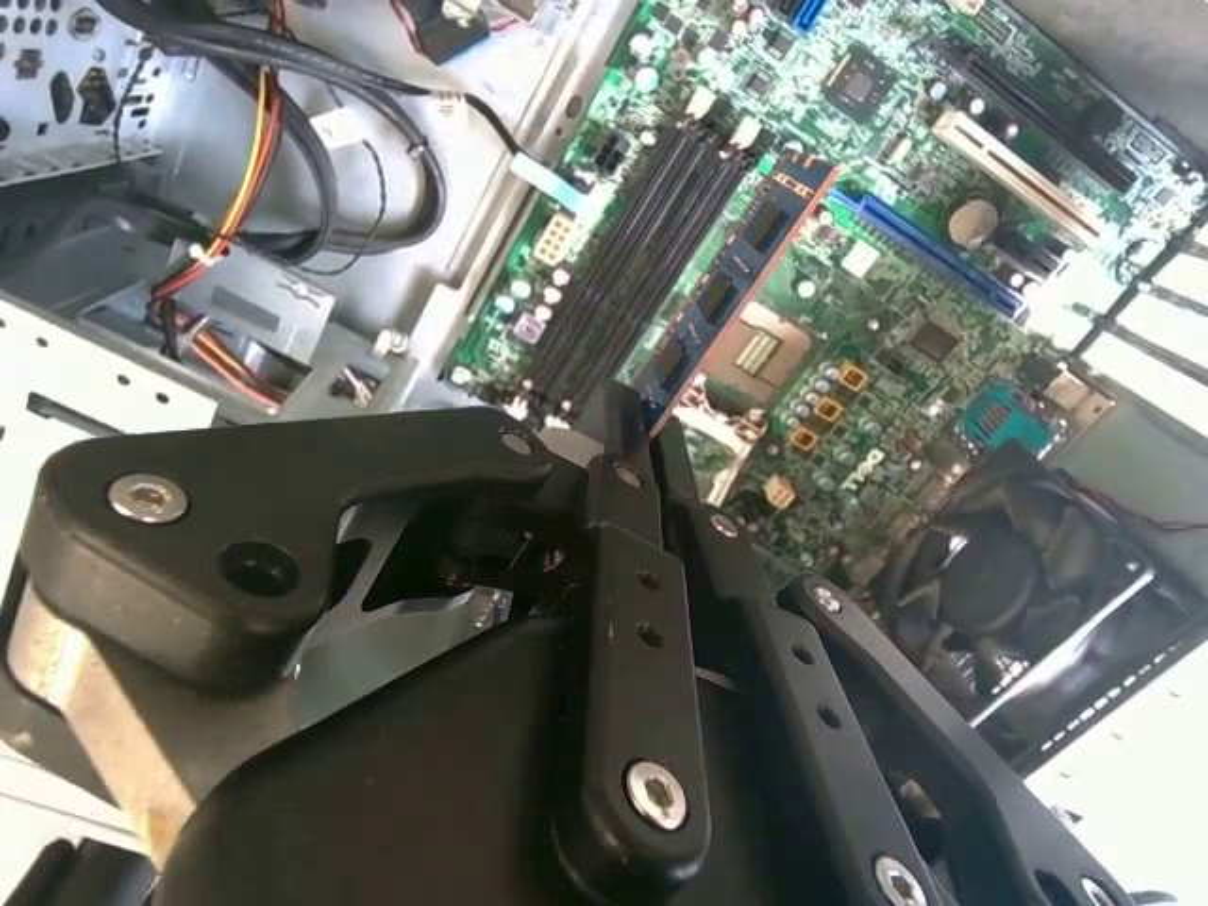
Verify: width of the processor chip near [861, 80] > 4cm?
Answer: No.
From where this photo was taken, how far away is the processor chip near [861, 80]?
Answer: Looking through the camera, the processor chip near [861, 80] is about 29cm away.
Estimate the camera's range to the motherboard.
Answer: The depth at the motherboard is 35cm.
